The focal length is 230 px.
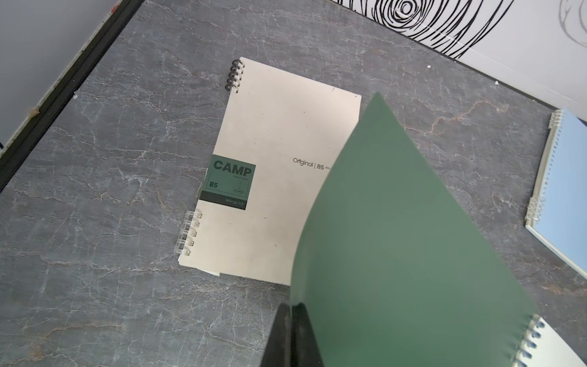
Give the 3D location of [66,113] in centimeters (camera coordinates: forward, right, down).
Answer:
(26.2, -26.3, -7.6)

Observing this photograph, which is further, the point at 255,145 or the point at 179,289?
the point at 255,145

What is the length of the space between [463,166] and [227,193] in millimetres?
360

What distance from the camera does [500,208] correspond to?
356 millimetres

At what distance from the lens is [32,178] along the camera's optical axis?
0.239 meters

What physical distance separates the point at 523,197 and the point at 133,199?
1.849ft

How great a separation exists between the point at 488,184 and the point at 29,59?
2.144 feet

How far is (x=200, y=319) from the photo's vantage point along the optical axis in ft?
0.779

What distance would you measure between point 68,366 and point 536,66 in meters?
0.786

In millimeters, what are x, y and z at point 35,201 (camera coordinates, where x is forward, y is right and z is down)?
(235, -267, 17)

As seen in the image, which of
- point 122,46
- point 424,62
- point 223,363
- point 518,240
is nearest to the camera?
point 223,363

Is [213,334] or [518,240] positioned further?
[518,240]

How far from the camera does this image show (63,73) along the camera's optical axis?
319 millimetres

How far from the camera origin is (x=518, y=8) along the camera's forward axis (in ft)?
1.207

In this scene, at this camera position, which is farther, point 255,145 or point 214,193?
point 255,145

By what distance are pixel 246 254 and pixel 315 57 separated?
29.3 centimetres

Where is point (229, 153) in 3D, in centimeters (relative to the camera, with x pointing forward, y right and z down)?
(28.4, -8.0, -3.5)

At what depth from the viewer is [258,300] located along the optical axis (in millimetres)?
253

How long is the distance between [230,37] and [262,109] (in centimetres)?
12.4

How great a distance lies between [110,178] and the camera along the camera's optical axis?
0.835ft

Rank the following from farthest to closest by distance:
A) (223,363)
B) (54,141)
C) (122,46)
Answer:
(122,46), (54,141), (223,363)

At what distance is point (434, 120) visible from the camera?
376 millimetres

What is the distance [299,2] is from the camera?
38.4 cm
